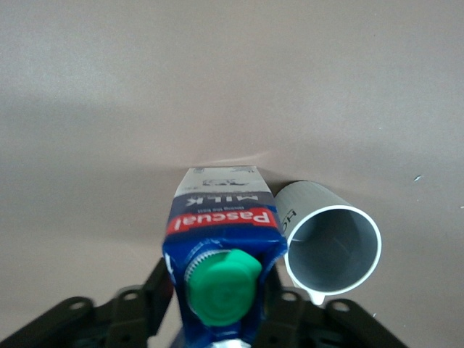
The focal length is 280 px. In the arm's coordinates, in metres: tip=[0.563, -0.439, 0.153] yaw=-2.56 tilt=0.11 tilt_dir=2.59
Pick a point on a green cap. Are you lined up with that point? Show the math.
Green cap: at (221, 283)
Going straight down, the gripper lands at: (216, 283)
Gap right in the image ≈ 0.003 m
Gap up in the image ≈ 0.021 m
Image right, in the arm's axes = (cos(yaw), sin(yaw)) = (cos(-2.56), sin(-2.56)) = (-0.836, -0.549)
Image up, in the arm's axes = (-sin(yaw), cos(yaw)) = (0.549, -0.836)
Move = gap right · image right + gap up · image up = 0.003 · (-0.836, -0.549) + 0.021 · (0.549, -0.836) = (0.009, -0.019) m
Target = tip + move = (0.563, -0.439) + (0.009, -0.019) = (0.572, -0.458) m
Length of the move = √(0.009² + (-0.019)²) = 0.021 m
Lined up (within 0.02 m)? 0.021 ≥ 0.02, so no
